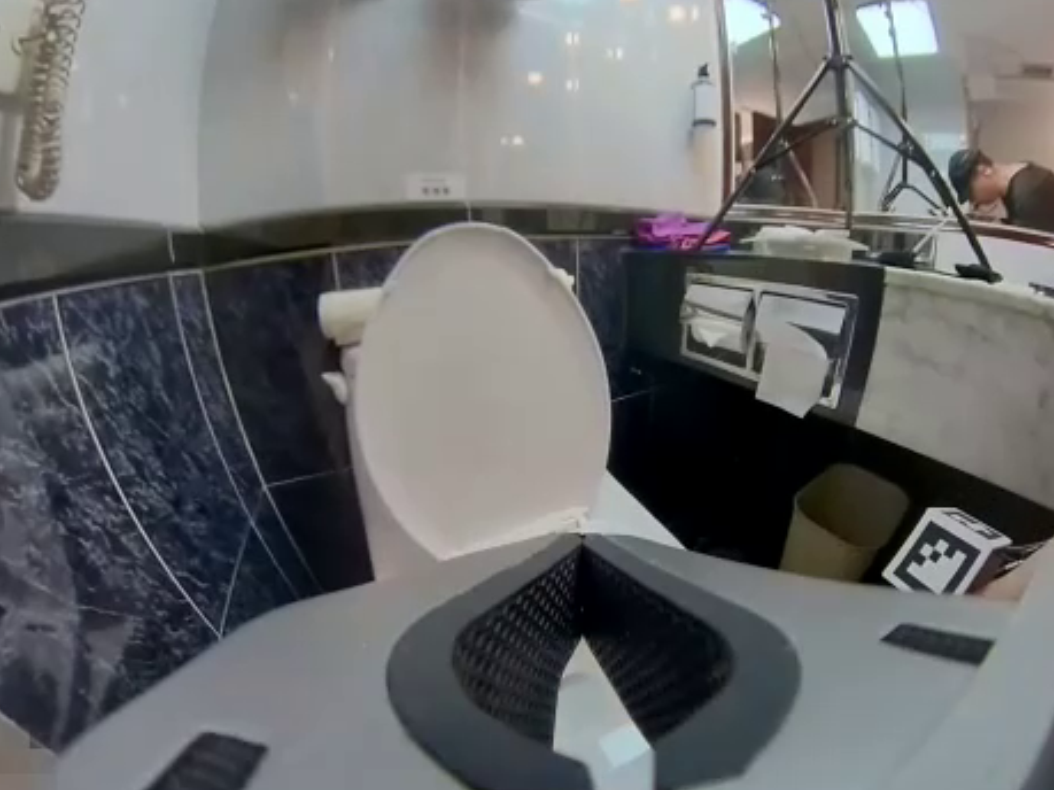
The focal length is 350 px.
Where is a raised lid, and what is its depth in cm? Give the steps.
Position in the image: (481, 386)
Opposite edges: (357, 415), (600, 352)
Size in pixels = sqrt((600 - 357)^2 + (415 - 352)^2) = 251 px
Real size: about 34.2 cm
Depth = focal length * real size / size in pixels = 350 * 34.2 / 251 = 47.7 cm
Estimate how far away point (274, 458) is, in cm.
51.6
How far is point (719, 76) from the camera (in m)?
0.772
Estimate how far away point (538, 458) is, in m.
0.493
